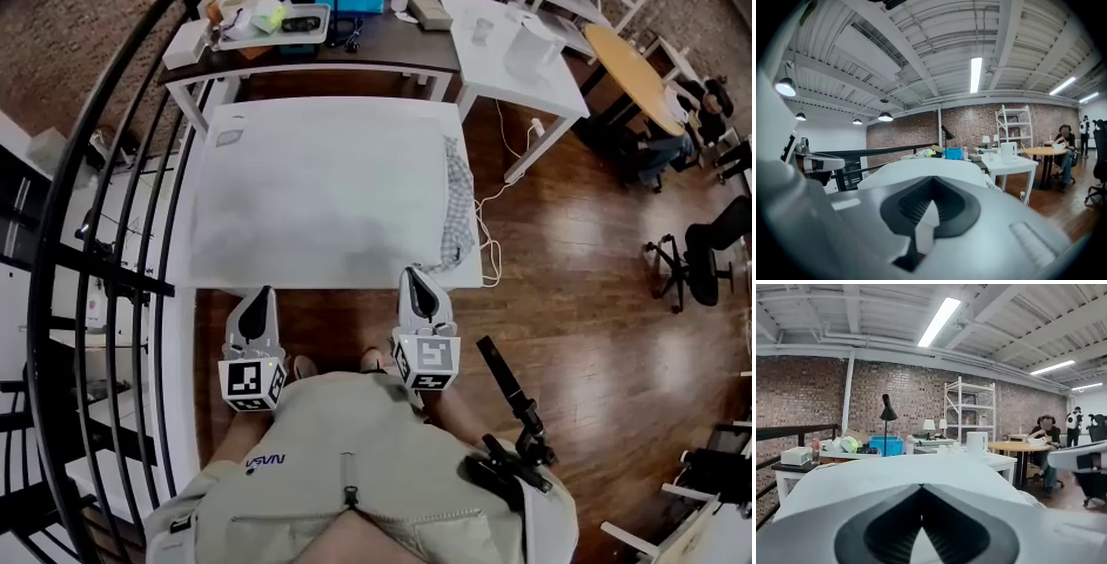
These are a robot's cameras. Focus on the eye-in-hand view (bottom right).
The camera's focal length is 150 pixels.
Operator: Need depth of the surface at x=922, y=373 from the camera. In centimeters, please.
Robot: ~339 cm
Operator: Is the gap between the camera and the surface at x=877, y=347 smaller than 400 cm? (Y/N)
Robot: Y
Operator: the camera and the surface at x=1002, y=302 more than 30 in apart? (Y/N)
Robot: Y
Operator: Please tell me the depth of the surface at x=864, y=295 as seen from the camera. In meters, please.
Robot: ~1.77 m
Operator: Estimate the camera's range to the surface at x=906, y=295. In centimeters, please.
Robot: ~187 cm
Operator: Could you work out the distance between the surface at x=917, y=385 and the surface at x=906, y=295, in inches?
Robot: ~73 in
